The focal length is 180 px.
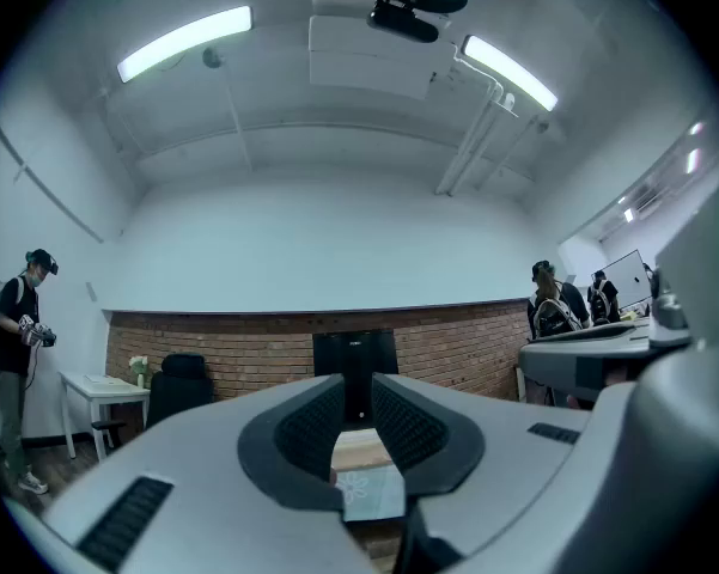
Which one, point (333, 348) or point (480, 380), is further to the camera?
point (480, 380)

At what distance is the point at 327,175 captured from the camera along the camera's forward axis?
177.9 cm

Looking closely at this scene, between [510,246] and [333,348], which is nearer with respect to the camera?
[333,348]

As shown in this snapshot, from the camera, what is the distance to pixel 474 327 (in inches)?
60.76

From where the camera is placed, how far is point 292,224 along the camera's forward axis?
4.912 ft

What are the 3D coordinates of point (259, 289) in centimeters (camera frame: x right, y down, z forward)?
(-75.8, 2.4, 126.0)

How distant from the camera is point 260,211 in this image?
1.50 metres

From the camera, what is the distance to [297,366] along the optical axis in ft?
4.02

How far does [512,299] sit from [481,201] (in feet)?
4.55

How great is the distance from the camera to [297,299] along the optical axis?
1281 mm

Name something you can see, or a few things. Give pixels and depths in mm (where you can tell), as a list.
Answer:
- person (17, 334)
- dark office chair (183, 383)
- brick wall (233, 352): 1178 mm
- black fridge (357, 356): 858 mm
- small white table (101, 388)

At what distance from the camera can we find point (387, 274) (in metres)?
1.46

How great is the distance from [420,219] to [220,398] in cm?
237.7

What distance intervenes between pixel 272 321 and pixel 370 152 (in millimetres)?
2004

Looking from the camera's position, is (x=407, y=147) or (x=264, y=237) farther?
(x=407, y=147)

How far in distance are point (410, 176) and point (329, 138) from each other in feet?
3.47

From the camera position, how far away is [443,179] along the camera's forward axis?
1781 mm

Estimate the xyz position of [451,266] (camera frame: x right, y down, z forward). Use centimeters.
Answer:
(86.7, -19.6, 159.7)
